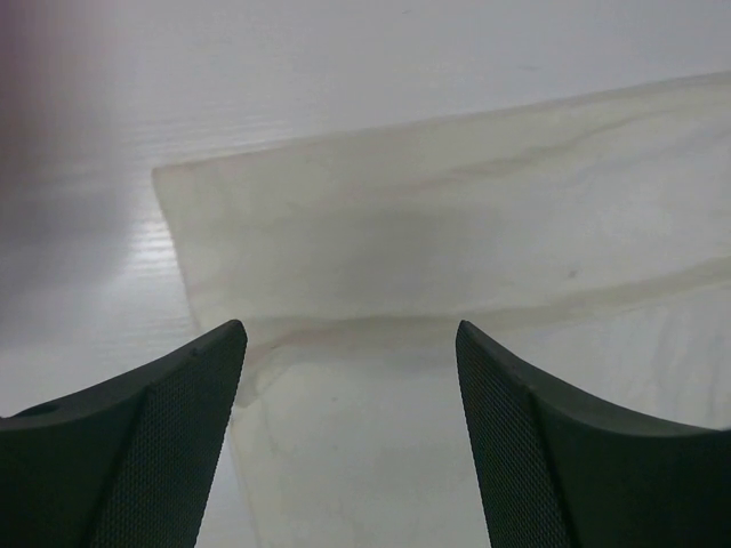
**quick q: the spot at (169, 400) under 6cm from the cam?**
nope

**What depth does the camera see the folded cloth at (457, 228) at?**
26.8cm

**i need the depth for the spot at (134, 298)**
25.1cm

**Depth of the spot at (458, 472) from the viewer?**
29.3cm

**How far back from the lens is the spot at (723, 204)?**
28.7cm

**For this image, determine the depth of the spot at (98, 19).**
22.9cm

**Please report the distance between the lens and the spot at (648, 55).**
26.7cm

